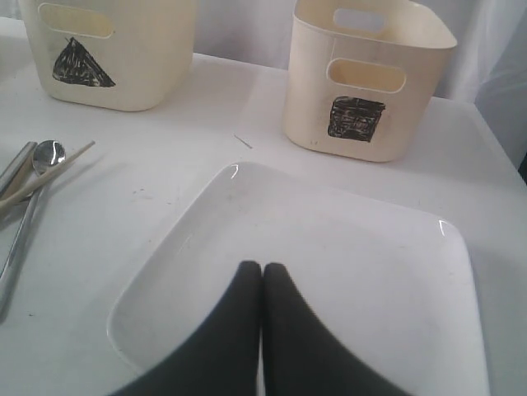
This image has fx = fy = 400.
Prompt: fingers -> the square bin at (362,82): lateral, vertical, depth? Report lengths in millimeters. Leave out the unit. Count right and up and forward as positive.
Response: 116, 15, 360

Prompt: am i left of the white plate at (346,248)
Response: Yes.

Prompt: Distance from the end of the fingers to the triangle bin at (116,49), please. Report lengths in millimeters. Leave out the unit.
Response: 434

Prompt: depth from camera for the white plate
Report lengths in millimeters. Leave out the unit.
Response: 370

